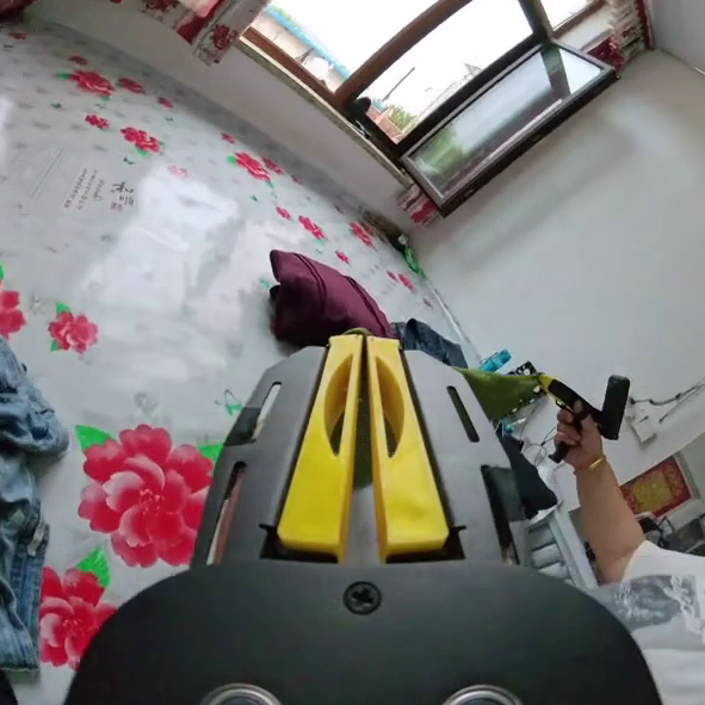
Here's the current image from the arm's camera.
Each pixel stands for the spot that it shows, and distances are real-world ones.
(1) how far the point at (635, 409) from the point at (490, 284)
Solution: about 106.8 cm
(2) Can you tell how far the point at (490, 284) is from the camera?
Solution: about 187.0 cm
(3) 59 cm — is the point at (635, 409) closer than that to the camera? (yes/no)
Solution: no
